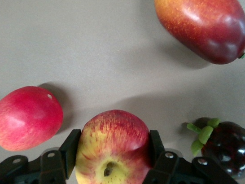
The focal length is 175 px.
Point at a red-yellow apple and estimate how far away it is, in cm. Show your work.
Location: (112, 146)
Opposite edges: (78, 146), (149, 146)
Span in the image = 149 - 78 = 71 px
True span ≈ 5.7 cm
Distance = focal length · true span / span in the image = 175 · 5.7 / 71 = 14.0 cm
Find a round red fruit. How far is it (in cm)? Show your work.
Location: (24, 117)
Opposite edges: (7, 95), (42, 142)
Span in the image = √((42 - 7)² + (142 - 95)²) = 59 px
True span ≈ 6.8 cm
Distance = focal length · true span / span in the image = 175 · 6.8 / 59 = 20.2 cm
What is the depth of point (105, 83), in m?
0.239
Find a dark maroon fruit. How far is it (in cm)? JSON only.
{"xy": [230, 148], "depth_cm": 18.3}
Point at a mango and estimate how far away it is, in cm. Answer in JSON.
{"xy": [200, 13], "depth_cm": 16.8}
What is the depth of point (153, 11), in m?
0.225
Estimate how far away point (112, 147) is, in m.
0.131
